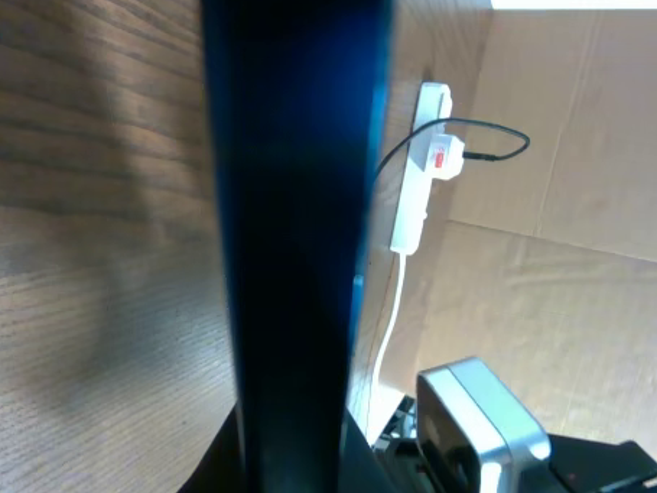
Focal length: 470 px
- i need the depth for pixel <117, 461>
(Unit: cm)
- 21.3 cm
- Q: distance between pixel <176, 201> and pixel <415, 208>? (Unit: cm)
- 40.6 cm
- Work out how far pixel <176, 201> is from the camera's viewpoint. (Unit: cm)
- 21.0 cm
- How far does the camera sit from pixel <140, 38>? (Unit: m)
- 0.170 m
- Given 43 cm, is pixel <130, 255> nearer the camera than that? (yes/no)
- yes
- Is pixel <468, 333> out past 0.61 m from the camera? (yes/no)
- yes
